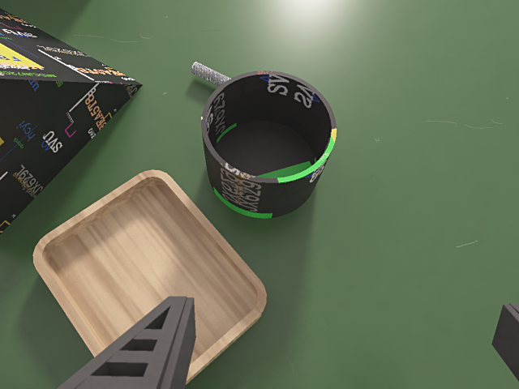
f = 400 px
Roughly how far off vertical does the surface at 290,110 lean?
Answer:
1°.
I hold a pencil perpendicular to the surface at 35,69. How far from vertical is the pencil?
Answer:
46°.
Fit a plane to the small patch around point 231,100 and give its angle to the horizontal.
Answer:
90°.
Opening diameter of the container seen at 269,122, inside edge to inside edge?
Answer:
0.05 metres.
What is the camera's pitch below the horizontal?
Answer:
64°.
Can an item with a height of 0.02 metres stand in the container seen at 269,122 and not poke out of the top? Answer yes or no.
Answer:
Yes.
